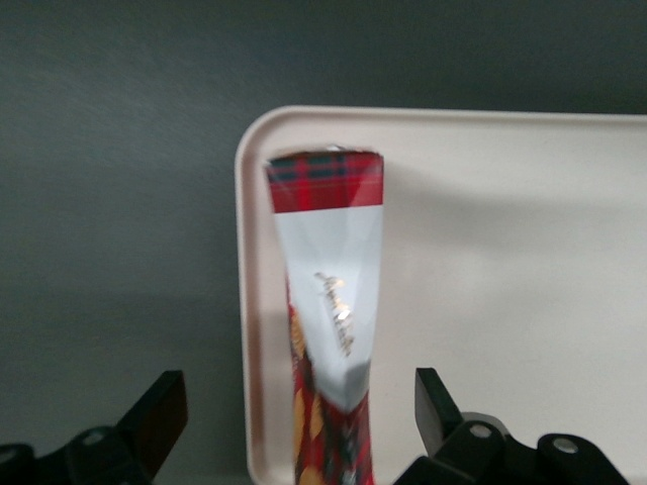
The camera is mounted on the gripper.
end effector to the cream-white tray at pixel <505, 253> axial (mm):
95
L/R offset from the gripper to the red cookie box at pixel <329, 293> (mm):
right by 13
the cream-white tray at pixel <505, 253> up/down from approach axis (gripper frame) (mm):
up by 34
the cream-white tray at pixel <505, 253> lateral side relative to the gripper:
right
